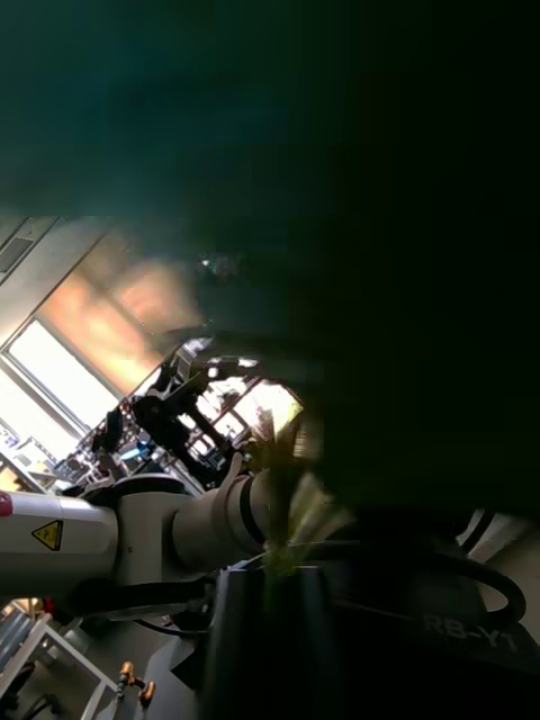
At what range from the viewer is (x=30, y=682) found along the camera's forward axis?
3.966 meters

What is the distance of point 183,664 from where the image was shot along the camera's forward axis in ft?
7.377

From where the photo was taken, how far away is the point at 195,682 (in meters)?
2.257
